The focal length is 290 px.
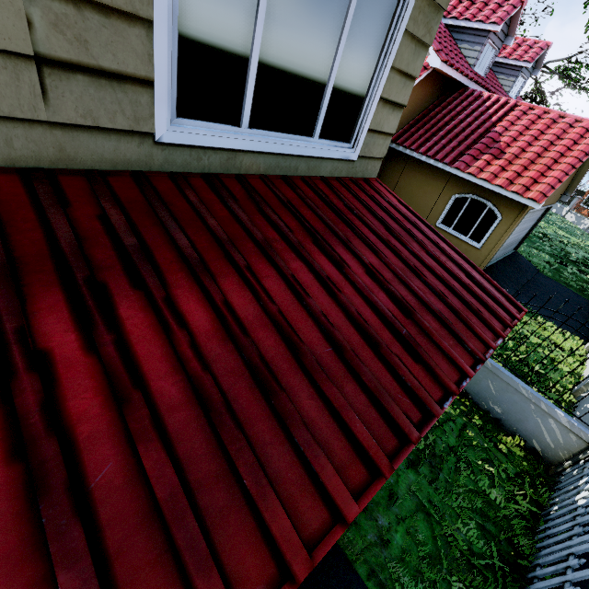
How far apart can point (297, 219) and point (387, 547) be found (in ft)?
14.9

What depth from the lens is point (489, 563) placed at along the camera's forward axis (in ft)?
13.8

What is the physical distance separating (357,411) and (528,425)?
21.9ft

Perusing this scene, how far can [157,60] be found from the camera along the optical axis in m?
1.54

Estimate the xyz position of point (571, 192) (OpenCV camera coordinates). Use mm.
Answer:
(12824, -4716, 13656)

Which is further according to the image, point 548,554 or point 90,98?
point 548,554

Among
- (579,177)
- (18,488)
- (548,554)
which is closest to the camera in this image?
(18,488)

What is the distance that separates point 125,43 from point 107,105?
30 cm

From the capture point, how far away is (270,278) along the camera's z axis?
65.0 inches

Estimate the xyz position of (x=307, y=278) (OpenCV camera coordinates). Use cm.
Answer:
(8, -10, 178)

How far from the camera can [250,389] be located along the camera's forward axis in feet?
3.90

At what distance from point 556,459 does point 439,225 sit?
928 cm

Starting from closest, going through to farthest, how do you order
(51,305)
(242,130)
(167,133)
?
(51,305), (167,133), (242,130)

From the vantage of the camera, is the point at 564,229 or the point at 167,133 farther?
the point at 564,229

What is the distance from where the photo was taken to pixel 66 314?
1093 millimetres

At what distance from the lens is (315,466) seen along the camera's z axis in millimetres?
1072

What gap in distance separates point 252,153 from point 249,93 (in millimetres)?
378

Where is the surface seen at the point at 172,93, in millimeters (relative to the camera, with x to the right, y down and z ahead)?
(-701, -1156, 1693)

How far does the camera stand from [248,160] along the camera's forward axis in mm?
2244

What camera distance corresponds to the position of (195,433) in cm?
101

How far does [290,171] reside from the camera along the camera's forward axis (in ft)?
8.41

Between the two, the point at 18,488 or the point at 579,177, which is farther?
the point at 579,177

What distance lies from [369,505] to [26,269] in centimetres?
500
